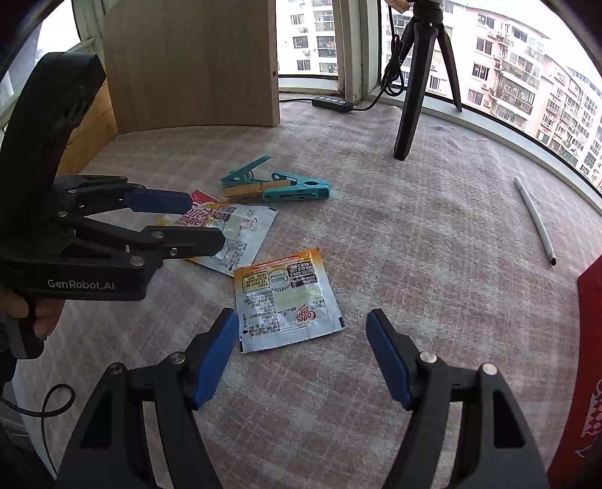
What's the spatial distance between the surface at <402, 222> and the surface at <456, 405> (cm)? Roughly is fine. Spell it out.
=> Fourteen centimetres.
For this photo, is the surface at <456, 405> or the surface at <405, 270> closer to the camera?
=> The surface at <456, 405>.
Which is farther from the spot the photo was taken from, the surface at <294, 423> or the surface at <402, 222>?
=> The surface at <402, 222>.
Report the depth value at the surface at <301, 94>. In cm, please. Roughly is fine. Spell it out.
=> Thirty-three centimetres.
what depth is the surface at <345, 182> at
In cm, please. Roughly is fine. Spell it out.
=> Twenty centimetres.
Report the point-to-point distance between the surface at <294, 423> and the surface at <405, 270>. In cm, please. Roughly is fine. Spell it out.
=> Twelve centimetres.
distance camera the surface at <271, 101>
In cm, please. Roughly is fine. Spell it out.
=> Twenty-five centimetres.
What's the 3D distance the surface at <345, 182> to the surface at <271, 101> (cm)? Roughly is fine. Spell it out.
=> Sixteen centimetres.
